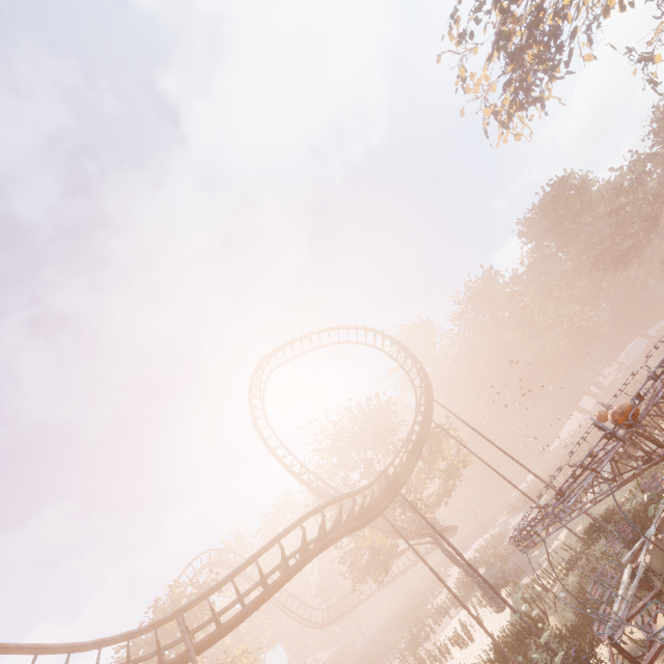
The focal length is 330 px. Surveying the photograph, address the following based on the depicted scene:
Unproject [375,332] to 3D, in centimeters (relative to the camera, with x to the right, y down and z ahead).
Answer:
(358, 4, 2762)

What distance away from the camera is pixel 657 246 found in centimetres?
6406

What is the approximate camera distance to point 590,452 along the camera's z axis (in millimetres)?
6676

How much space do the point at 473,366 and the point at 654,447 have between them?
49.7 m

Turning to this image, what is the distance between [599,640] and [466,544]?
4715cm

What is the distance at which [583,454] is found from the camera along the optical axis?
4406cm

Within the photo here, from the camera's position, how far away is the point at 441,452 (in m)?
30.3

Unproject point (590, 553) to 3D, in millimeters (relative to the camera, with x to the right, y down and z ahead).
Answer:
(13389, 11457, 17172)

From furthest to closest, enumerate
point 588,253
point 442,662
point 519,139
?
point 588,253, point 519,139, point 442,662

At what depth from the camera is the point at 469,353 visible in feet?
229

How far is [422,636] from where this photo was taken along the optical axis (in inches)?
1277

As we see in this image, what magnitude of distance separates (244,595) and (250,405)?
1368cm

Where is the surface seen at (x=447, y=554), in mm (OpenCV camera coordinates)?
(9511, 18297, 27297)

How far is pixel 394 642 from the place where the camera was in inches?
1425

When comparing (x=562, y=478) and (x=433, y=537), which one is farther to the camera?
(x=562, y=478)

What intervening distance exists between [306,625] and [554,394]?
53.6 metres

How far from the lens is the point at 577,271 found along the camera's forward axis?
6644 cm

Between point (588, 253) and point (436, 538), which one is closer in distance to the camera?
point (436, 538)

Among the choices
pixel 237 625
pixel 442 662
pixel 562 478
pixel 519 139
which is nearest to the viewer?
pixel 237 625

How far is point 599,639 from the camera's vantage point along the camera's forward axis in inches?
513

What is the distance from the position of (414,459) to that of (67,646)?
16406mm

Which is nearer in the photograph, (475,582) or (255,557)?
(255,557)

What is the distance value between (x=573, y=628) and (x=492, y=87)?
115ft
